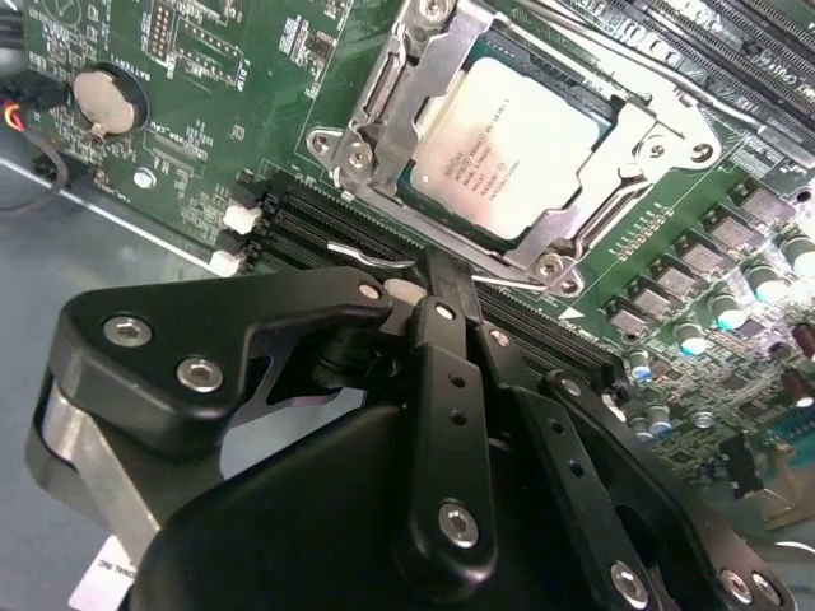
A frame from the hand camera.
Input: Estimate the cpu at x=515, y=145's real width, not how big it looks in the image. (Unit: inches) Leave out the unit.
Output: 1.8
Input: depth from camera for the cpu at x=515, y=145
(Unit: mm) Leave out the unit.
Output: 140
